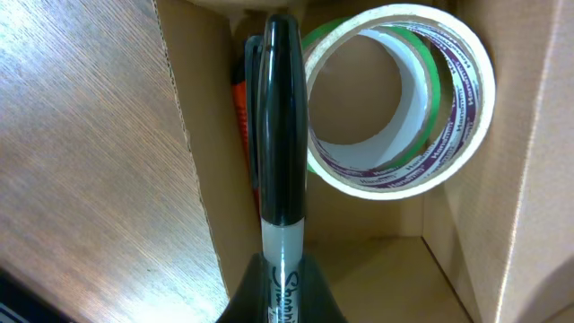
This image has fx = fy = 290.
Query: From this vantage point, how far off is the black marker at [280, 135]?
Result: Approx. 0.068 metres
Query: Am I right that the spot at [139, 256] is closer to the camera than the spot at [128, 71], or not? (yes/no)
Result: No
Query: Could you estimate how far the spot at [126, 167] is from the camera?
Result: Approx. 0.244 metres
